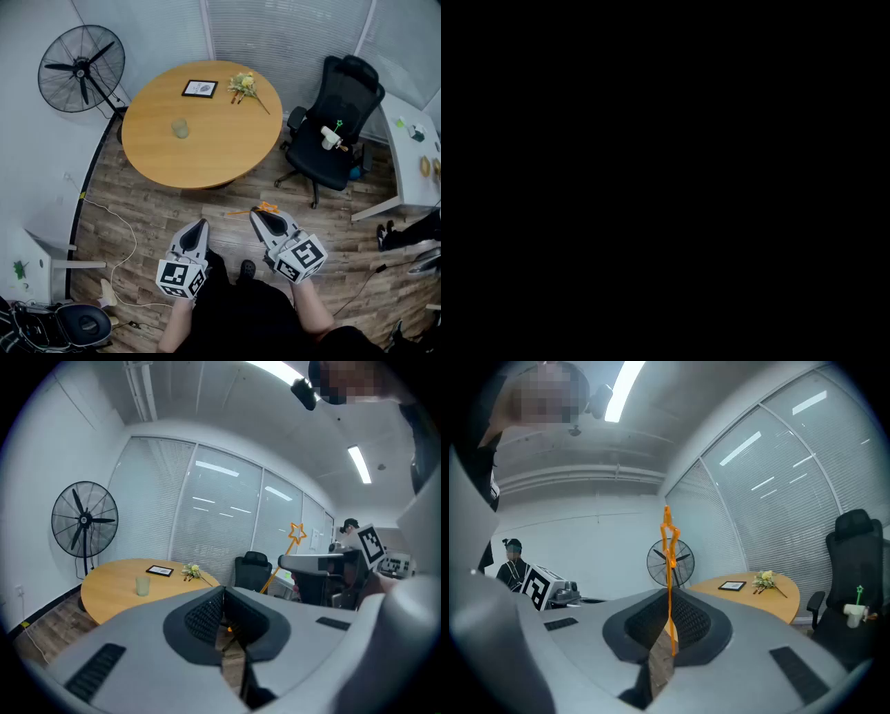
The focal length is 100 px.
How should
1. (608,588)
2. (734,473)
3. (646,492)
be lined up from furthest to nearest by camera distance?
(646,492) → (608,588) → (734,473)

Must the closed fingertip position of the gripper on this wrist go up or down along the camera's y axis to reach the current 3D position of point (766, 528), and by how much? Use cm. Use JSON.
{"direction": "up", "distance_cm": 12.9}

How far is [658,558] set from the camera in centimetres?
163.9

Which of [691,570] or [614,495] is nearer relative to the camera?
[691,570]

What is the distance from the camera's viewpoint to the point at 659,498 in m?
2.34

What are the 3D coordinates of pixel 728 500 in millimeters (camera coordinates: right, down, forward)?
(700, -422, 1117)

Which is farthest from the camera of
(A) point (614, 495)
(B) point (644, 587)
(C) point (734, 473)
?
(A) point (614, 495)

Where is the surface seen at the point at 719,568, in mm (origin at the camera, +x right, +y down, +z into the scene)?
(687, 442, 1312)

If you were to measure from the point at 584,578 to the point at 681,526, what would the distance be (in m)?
1.83

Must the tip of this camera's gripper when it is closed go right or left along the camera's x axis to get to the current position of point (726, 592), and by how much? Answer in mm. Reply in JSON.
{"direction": "right", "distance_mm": 451}

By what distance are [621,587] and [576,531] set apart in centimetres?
120.6

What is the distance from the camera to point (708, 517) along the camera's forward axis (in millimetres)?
1397

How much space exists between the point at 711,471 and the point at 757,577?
133.9 cm

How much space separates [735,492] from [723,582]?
98.9 cm

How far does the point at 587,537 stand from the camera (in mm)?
1474

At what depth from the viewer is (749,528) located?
0.96 meters

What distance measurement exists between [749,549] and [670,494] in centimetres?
163.5

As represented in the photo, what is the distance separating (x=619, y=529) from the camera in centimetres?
177.3

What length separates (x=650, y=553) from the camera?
166.3 centimetres

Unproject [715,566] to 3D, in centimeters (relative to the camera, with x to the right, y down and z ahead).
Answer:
(64.4, 43.9, 137.8)

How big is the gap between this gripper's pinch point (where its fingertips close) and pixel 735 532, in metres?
1.25

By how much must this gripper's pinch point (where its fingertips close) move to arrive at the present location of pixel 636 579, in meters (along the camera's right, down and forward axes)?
(-0.557, 0.685, 1.549)

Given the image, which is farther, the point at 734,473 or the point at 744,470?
the point at 734,473

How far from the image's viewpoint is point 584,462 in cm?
150.9

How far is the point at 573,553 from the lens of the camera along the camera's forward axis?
4.244ft

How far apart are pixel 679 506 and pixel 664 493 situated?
0.58 metres

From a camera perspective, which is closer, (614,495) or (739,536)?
(739,536)
